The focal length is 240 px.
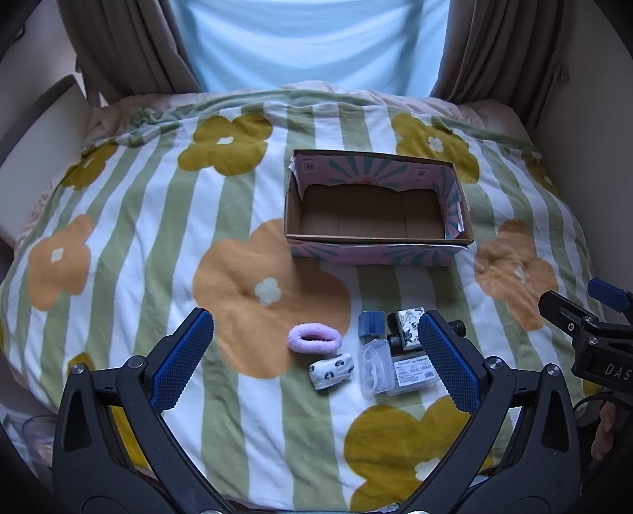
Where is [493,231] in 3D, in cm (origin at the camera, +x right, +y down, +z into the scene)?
(37.8, -2.7, 42.2)

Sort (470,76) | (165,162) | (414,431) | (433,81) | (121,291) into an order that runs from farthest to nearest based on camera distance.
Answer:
(433,81) → (470,76) → (165,162) → (121,291) → (414,431)

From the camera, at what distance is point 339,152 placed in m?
0.396

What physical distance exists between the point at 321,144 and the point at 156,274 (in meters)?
0.443

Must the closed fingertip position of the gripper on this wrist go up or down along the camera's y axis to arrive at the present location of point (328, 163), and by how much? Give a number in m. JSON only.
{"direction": "up", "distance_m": 0.177}

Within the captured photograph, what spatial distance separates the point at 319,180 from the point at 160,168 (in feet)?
1.283

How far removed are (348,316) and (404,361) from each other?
0.113 metres

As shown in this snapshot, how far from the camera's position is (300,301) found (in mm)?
371

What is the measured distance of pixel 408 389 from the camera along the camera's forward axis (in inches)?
11.14

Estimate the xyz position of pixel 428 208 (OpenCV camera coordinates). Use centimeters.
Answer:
(22.4, -7.2, 45.0)

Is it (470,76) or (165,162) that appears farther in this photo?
(470,76)

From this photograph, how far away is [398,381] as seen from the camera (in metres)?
0.284

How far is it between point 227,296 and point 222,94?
679 millimetres

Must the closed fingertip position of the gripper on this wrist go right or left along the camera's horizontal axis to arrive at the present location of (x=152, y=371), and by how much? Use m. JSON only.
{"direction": "left", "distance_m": 0.055}

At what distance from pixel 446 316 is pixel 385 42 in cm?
97.6

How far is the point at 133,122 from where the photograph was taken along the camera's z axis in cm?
57.4

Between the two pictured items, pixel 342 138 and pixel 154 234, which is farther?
pixel 342 138

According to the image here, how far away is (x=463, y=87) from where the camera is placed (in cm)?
66.2

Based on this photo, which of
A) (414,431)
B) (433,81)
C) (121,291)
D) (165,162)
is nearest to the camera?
(414,431)

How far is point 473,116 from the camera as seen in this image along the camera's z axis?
2.104 feet

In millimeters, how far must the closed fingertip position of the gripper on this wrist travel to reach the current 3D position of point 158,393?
91

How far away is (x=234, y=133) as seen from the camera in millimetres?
540

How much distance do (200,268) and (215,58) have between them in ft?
2.496

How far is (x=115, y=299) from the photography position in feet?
1.085

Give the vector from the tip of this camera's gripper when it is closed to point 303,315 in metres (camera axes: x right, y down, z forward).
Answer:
(-0.020, 0.072, 0.229)

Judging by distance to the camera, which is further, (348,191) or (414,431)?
(348,191)

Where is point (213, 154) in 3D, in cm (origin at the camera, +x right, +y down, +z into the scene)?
(-23.6, -20.6, 49.9)
